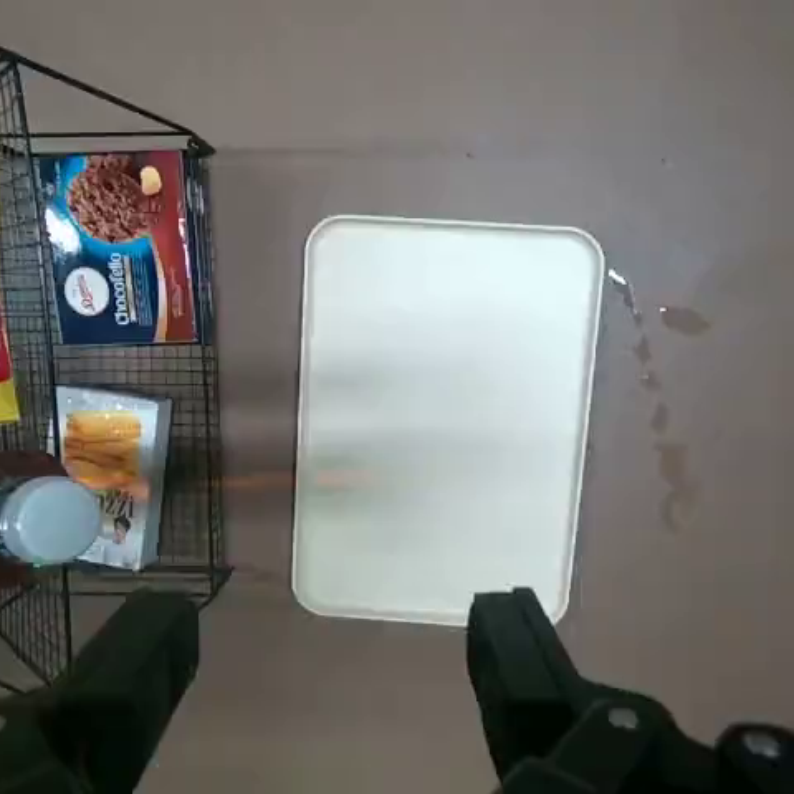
Q: Teleop here, how wide is the cream-white tray so I can set the jaws?
A: Approx. 0.274 metres.
Q: How long is the cream-white tray physically?
A: Approx. 0.385 metres.
Q: What distance separates the white-and-orange packet seen at [113, 472] from the dark blue-and-red box seen at [124, 247]?
A: Approx. 0.197 metres.
